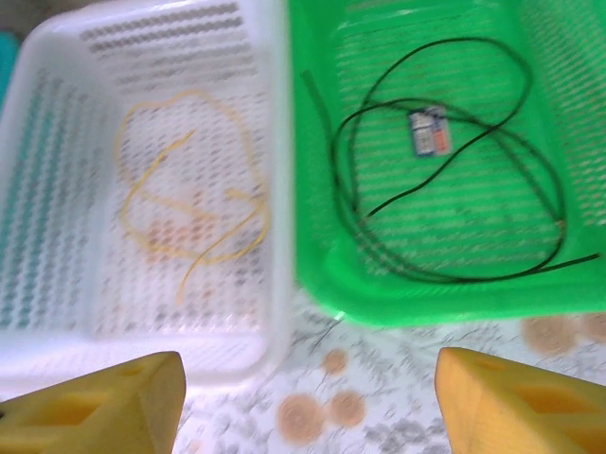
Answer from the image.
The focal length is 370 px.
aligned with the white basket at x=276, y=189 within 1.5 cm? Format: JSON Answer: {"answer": false}
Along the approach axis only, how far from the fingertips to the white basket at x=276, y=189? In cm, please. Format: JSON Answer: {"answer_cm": 18.1}
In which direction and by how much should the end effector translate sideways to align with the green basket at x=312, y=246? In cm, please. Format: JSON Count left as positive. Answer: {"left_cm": -0.5}
